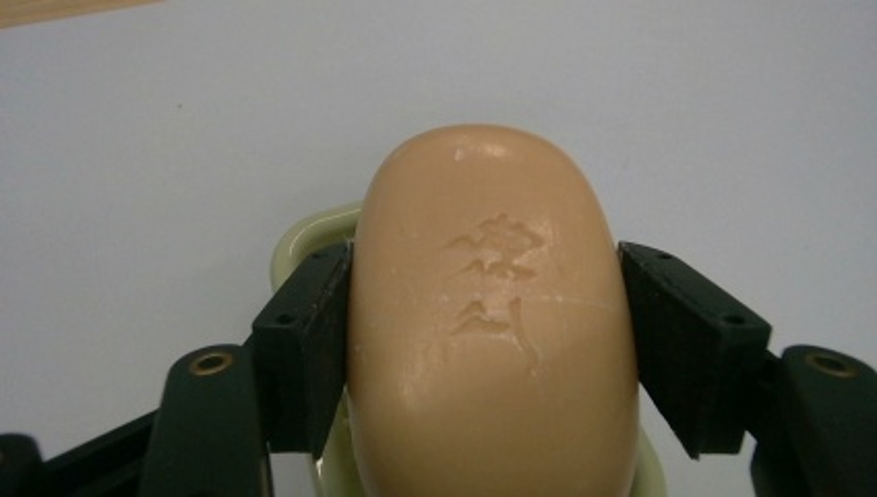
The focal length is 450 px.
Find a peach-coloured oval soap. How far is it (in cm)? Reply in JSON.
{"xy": [491, 363], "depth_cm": 7.3}
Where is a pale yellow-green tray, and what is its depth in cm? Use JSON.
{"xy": [323, 228], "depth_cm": 14.7}
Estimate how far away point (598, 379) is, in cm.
7.6
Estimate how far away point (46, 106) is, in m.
0.212
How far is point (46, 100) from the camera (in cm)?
21.4
